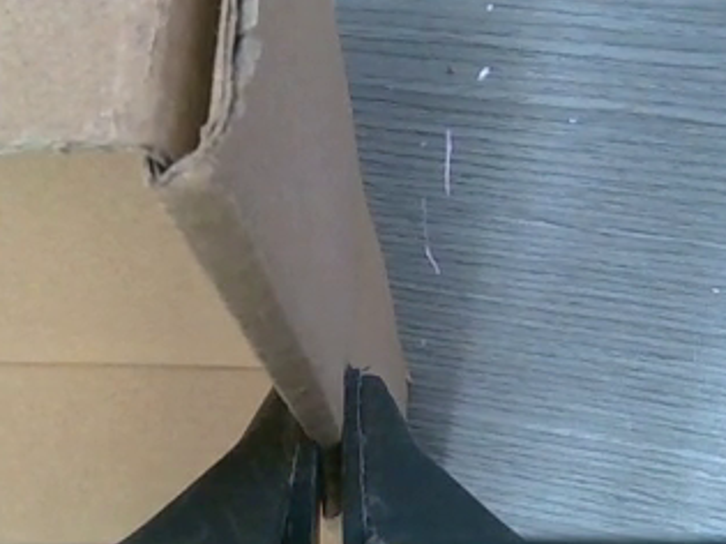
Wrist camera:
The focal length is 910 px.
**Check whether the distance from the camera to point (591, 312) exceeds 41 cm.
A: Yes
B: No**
B

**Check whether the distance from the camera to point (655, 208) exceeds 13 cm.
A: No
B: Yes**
B

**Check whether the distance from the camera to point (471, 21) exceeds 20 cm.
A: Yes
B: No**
A

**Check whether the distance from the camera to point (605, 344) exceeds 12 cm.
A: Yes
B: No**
A

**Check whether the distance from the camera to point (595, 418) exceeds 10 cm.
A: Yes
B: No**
A

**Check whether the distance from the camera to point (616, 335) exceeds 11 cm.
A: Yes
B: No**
A

